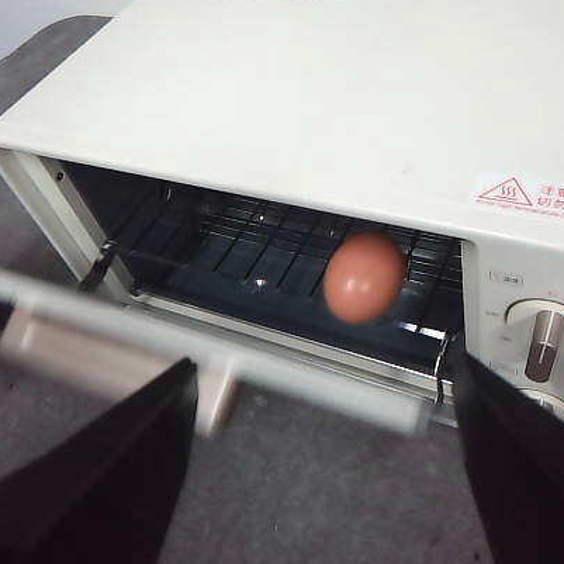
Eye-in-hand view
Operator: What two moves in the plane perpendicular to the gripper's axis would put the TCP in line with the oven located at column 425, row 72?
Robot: Right by 53mm, up by 26mm.
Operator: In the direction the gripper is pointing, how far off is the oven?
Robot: Approximately 234mm.
